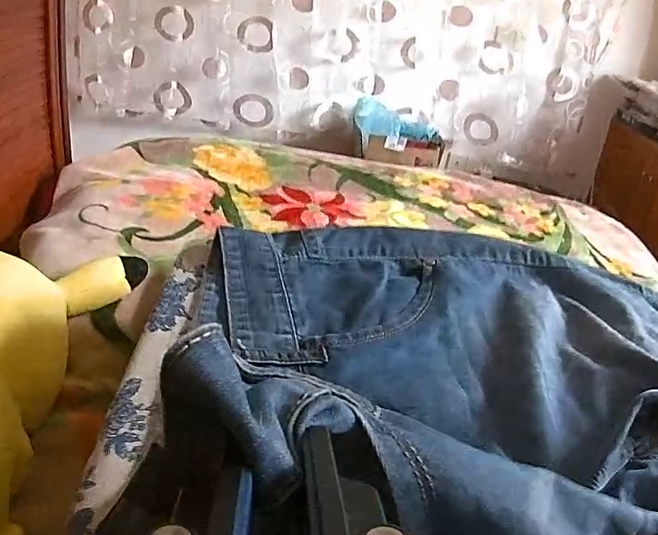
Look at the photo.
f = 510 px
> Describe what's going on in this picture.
A gripper at the bottom of the view is holding or touching a pair of blue jeans laid on a bed. The bed has a colorful flowered cover, and a yellow plush-looking object with a black tip sits at the left. Behind the bed are a light curtain, a box with a blue plastic bag, and wooden furniture at the sides.
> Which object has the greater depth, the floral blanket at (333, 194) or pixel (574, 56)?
Pixel (574, 56).
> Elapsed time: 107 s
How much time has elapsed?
The elapsed time is 107 seconds.
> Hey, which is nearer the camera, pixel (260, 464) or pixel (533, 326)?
Pixel (260, 464).
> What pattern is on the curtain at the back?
Rings and solid dots
